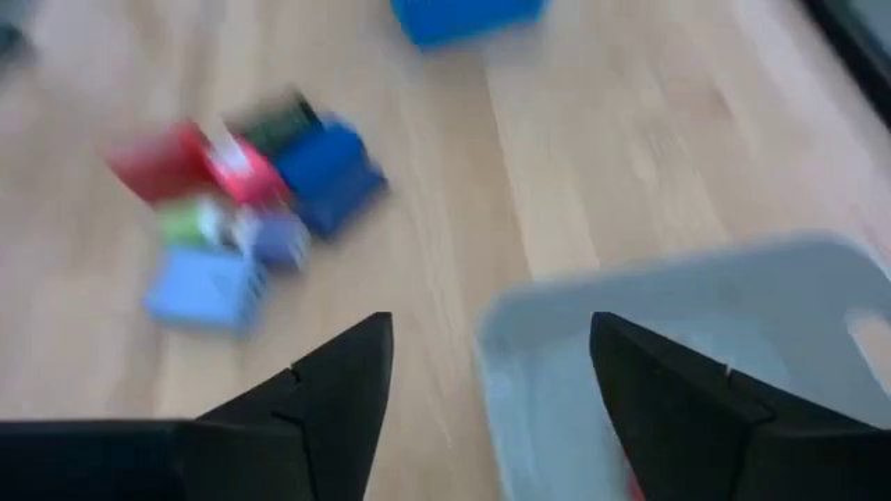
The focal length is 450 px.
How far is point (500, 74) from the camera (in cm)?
39.2
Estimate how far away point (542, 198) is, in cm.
33.2
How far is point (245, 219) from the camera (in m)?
0.300
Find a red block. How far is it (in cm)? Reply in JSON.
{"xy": [159, 166], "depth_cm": 29.6}
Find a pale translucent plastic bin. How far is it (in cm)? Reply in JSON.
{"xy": [756, 305], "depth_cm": 27.4}
